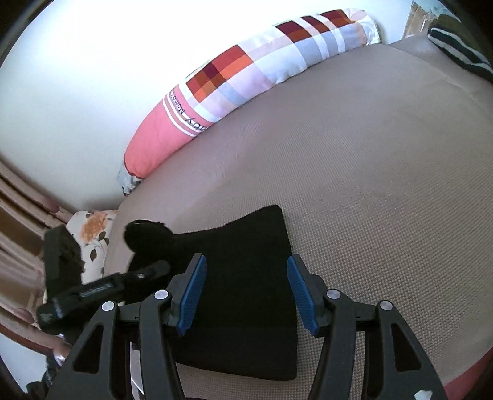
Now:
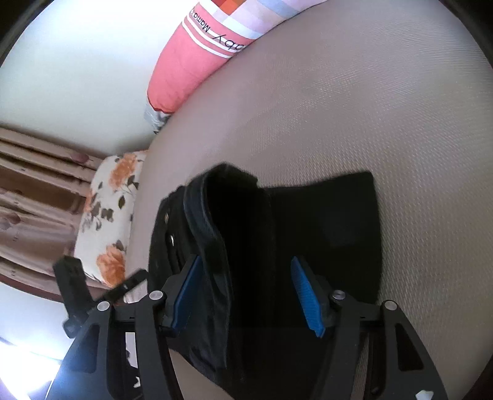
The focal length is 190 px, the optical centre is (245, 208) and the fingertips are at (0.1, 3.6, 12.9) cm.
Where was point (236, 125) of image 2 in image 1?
[201, 190]
